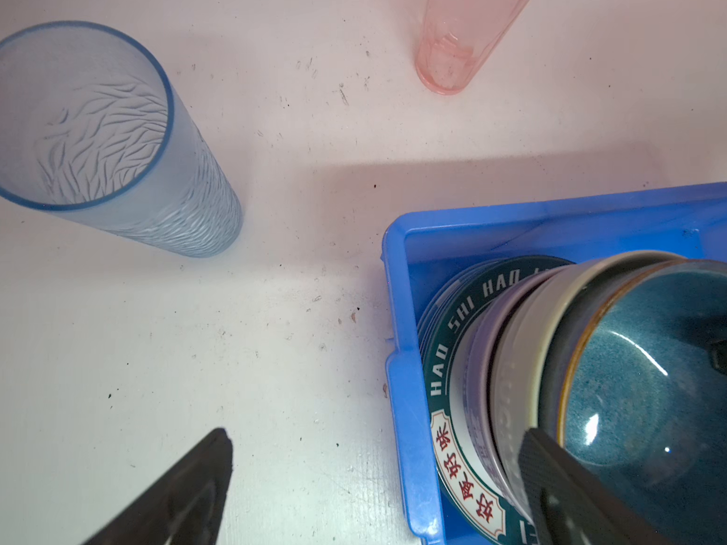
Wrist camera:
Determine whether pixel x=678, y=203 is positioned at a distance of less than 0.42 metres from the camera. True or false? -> True
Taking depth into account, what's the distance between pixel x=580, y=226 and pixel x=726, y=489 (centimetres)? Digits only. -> 16.1
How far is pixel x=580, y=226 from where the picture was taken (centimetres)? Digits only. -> 23.5
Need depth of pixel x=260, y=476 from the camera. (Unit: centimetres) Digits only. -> 25.2
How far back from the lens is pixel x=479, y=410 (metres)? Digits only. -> 0.172
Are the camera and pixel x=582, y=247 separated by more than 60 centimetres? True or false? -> False
